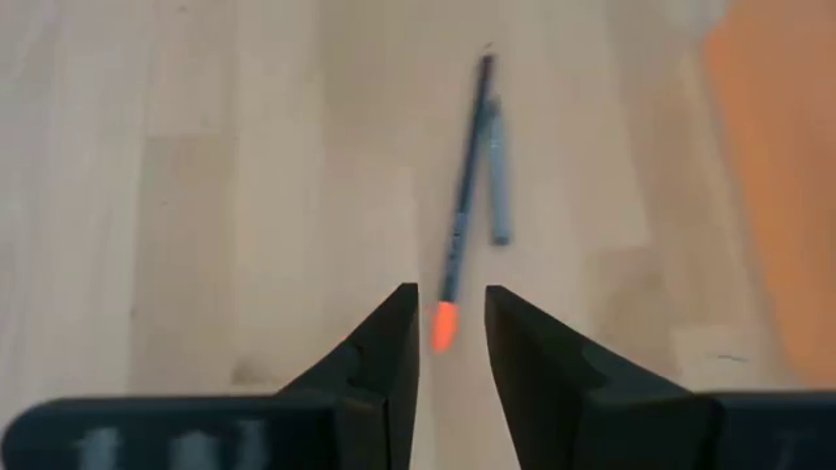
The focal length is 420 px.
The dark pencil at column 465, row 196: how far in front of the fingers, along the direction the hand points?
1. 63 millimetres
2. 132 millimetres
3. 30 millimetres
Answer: 2. 132 millimetres
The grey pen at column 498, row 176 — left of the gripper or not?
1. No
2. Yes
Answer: 1. No
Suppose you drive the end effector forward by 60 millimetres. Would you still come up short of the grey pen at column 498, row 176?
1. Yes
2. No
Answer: 1. Yes
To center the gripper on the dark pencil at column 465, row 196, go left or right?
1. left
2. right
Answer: 2. right
